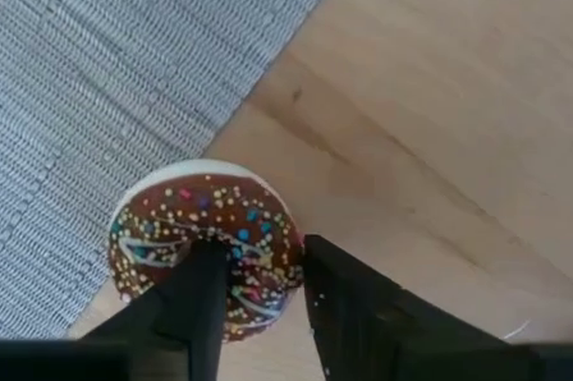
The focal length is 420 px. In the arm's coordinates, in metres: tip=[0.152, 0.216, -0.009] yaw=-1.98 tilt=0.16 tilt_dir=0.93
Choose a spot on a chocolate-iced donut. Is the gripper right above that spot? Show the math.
Chocolate-iced donut: at (202, 200)
Going straight down, the gripper lands at: (271, 250)
Error right in the image ≈ -0.015 m
Error up in the image ≈ 0.017 m
Image right, in the arm's axes = (cos(yaw), sin(yaw)) = (cos(-1.98), sin(-1.98)) = (-0.398, -0.917)
Image up, in the arm's axes = (-sin(yaw), cos(yaw)) = (0.917, -0.398)
Move = error right × image right + error up × image up = -0.015 × (-0.398, -0.917) + 0.017 × (0.917, -0.398) = (0.022, 0.007) m
Goal = tip + move = (0.152, 0.216) + (0.022, 0.007) = (0.174, 0.223) m
Distance to move = √(0.022² + 0.007²) = 0.023 m
Lined up (within 0.02 m)? 0.023 ≥ 0.02, so no
